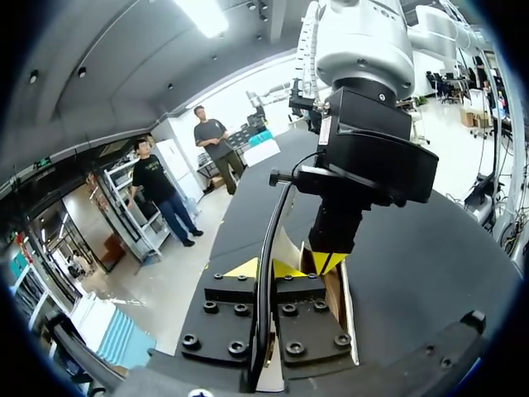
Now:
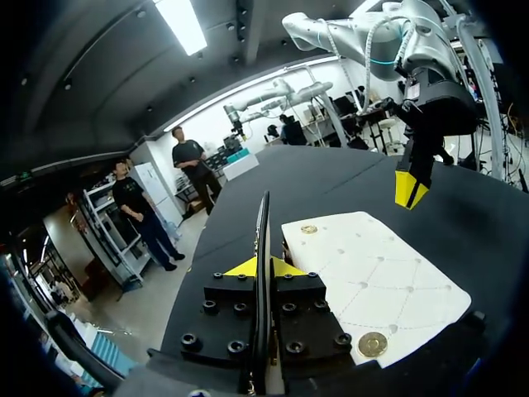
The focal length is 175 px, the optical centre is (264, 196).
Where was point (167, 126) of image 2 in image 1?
[189, 103]
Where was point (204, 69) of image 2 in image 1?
[226, 48]
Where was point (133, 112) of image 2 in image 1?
[154, 90]
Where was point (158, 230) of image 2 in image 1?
[178, 206]
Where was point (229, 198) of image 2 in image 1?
[247, 190]
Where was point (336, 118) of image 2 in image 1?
hidden
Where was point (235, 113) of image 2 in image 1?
[258, 99]
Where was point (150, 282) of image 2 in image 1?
[168, 256]
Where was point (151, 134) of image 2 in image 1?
[173, 111]
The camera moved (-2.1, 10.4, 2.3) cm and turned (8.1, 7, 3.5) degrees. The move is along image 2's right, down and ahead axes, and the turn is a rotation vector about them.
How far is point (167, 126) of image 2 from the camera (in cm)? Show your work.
Match in image 1: (189, 103)
Lens distortion: too large to triangulate
Depth by eye: about 478.8 cm
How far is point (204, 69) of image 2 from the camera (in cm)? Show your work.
Match in image 1: (226, 48)
Lens distortion: too large to triangulate
Depth by eye: about 397.8 cm
